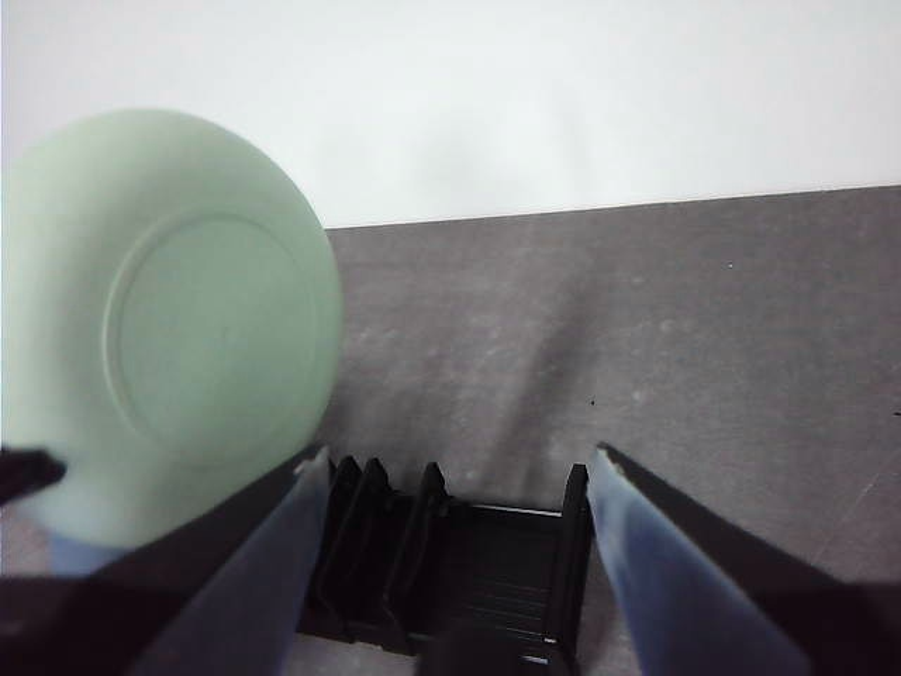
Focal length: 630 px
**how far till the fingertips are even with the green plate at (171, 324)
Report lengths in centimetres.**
12.3

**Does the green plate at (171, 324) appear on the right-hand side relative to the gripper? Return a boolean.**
False

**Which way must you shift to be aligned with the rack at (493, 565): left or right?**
right

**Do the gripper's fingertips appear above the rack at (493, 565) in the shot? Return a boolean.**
True

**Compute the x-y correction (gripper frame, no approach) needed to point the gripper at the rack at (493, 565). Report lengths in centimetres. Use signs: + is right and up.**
(2.4, -25.6)

